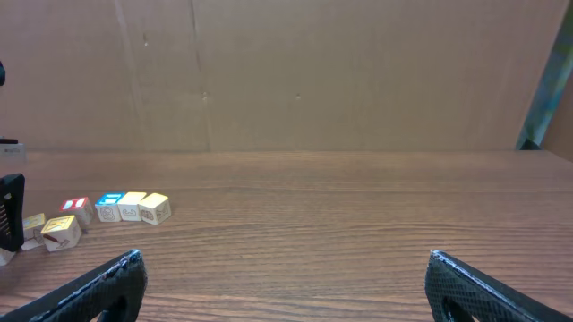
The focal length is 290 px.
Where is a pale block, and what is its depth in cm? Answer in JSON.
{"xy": [128, 206], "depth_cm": 40.4}
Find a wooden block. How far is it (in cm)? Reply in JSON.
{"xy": [63, 231], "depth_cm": 35.6}
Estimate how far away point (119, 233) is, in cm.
39.3
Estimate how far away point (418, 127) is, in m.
0.600
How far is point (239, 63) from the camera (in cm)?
55.4
